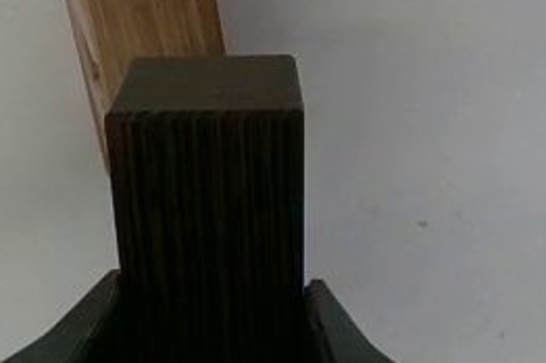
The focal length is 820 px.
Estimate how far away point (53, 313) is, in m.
0.296
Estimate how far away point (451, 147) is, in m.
0.324
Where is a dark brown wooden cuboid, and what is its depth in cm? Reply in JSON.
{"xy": [205, 132], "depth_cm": 12.3}
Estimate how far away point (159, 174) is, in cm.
12.6
